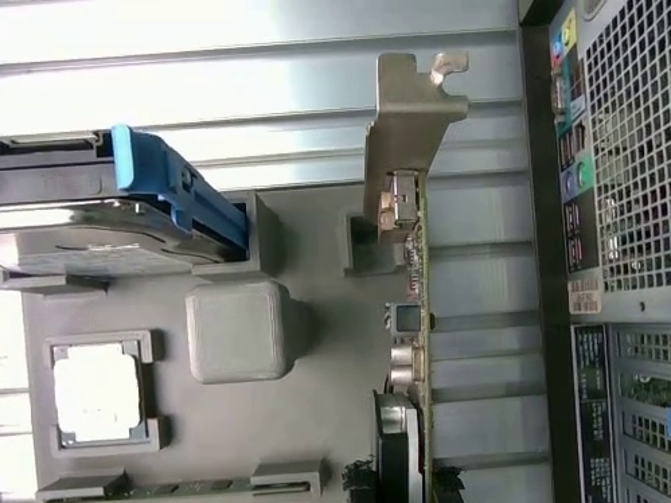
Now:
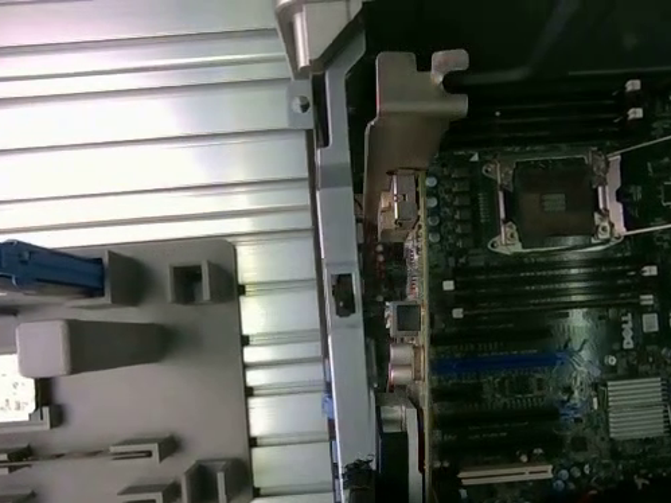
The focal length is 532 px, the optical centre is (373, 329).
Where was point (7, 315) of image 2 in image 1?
[95, 290]
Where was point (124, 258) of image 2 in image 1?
[265, 209]
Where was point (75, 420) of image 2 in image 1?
[190, 437]
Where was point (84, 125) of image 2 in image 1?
[198, 28]
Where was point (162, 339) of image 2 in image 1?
[310, 325]
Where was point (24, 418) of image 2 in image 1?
[123, 435]
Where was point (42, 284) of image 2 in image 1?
[195, 231]
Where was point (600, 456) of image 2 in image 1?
out of view
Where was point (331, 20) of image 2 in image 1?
out of view
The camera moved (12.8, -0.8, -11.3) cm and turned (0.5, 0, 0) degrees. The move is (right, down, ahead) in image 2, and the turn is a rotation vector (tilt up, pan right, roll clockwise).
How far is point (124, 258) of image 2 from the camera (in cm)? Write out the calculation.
In image 1: (265, 209)
Lens distortion: small
With the camera's turn undone = (265, 209) rotated by (-0.5, 0, 0) degrees = (265, 214)
Shift in x = 265 - 124 = 141 px
Pixels from centre = 265 - 373 = -108 px
Depth = (focal length * move right - pixels from centre * move ahead) / shift = (532 * 12.8 - (-108) * (-11.3)) / 141 = (6809.6 - 1220.4) / 141 = 5589.2 / 141 = 39.6 cm
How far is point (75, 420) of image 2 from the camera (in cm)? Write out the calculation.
In image 1: (190, 437)
Lens distortion: small
With the camera's turn undone = (190, 437) rotated by (-0.5, 0, 0) degrees = (190, 442)
Shift in x = 190 - 75 = 115 px
Pixels from centre = 190 - 373 = -183 px
Depth = (focal length * move right - pixels from centre * move ahead) / shift = (532 * 12.8 - (-183) * (-11.3)) / 115 = (6809.6 - 2067.9) / 115 = 4741.7 / 115 = 41.2 cm
